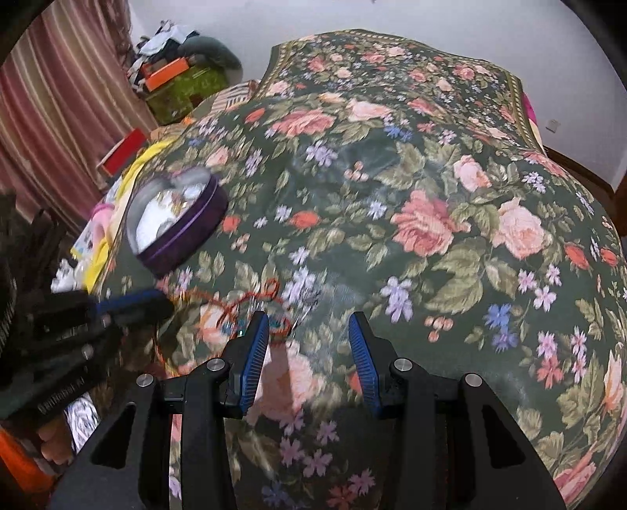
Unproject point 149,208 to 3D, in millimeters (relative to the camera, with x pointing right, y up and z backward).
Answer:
(-156, 51, -202)

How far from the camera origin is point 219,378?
0.07m

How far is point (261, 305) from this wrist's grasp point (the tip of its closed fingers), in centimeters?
3.7

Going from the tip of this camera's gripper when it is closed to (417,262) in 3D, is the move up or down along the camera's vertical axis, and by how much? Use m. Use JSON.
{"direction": "up", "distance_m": 0.035}

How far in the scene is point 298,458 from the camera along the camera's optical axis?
0.09m

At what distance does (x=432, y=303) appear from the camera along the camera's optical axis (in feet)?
0.39

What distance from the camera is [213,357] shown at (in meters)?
0.14

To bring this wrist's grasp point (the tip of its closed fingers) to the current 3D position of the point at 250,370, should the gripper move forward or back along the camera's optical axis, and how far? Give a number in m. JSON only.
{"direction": "back", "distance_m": 0.053}

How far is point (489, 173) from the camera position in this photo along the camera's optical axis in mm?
147

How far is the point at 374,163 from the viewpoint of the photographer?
0.18 meters

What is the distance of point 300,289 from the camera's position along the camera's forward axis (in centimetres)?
15.2

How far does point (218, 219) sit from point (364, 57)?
0.63m

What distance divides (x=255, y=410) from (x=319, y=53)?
0.72 m

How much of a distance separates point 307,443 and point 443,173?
0.20 meters

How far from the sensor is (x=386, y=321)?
0.13 meters

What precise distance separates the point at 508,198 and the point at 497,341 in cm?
10.9

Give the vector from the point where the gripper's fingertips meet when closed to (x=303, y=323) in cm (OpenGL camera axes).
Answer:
(-0.3, -0.1, -1.1)

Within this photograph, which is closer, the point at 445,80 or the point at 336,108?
the point at 336,108

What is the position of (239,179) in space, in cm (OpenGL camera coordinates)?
(-6.4, 7.8, -22.1)

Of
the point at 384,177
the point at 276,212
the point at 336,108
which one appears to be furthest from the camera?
the point at 336,108

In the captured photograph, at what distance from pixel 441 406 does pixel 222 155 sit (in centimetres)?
28.9

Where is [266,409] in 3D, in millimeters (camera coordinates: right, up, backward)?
(-21, -82, -113)

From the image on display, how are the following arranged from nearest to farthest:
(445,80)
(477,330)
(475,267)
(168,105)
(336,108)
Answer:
(477,330), (475,267), (336,108), (445,80), (168,105)

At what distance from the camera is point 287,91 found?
44.3 centimetres

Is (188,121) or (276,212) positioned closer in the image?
(276,212)

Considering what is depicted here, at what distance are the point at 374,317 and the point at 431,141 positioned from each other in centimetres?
15.5

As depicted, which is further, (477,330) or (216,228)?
(216,228)
